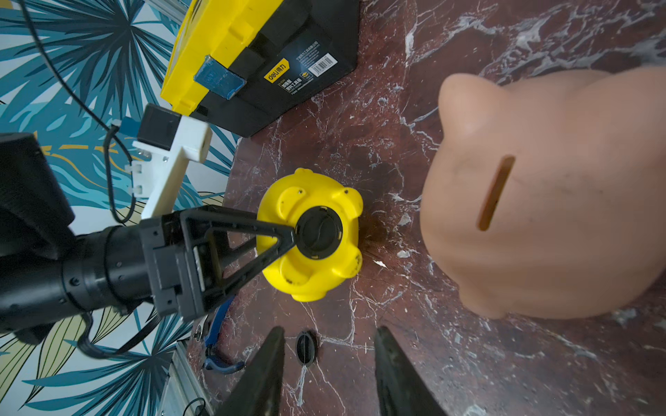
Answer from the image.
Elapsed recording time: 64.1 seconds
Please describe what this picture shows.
A black robotic gripper reaches towards a yellow knobbed object on a dark reddish marbled surface, with a peach piggy bank, a black and yellow case and a leaf-patterned fabric nearby.
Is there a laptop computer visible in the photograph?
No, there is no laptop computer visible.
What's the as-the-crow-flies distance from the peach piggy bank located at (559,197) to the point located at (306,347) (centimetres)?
28 cm.
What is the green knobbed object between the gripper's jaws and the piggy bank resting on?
The knobbed object is yellow; it rests on a marbled surface.
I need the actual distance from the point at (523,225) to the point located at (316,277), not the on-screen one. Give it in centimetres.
15 cm.
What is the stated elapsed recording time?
64.1 seconds
